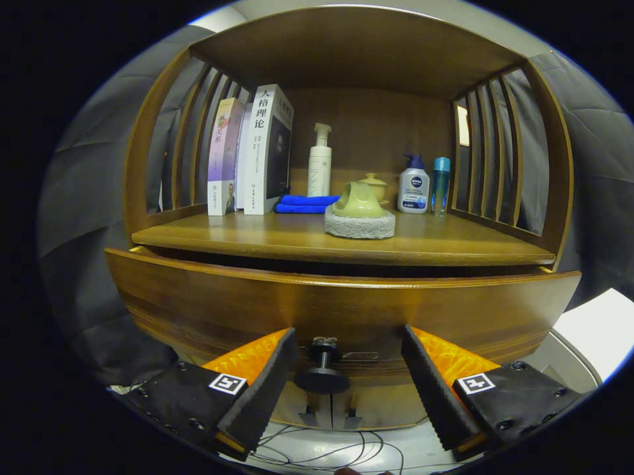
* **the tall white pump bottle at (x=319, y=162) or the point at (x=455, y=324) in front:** the point at (x=455, y=324)
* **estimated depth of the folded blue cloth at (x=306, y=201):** 34.9 cm
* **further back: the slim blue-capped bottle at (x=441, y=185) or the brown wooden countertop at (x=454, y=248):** the slim blue-capped bottle
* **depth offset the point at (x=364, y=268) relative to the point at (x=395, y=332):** 4.4 cm
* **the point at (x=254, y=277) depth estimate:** 13.1 cm
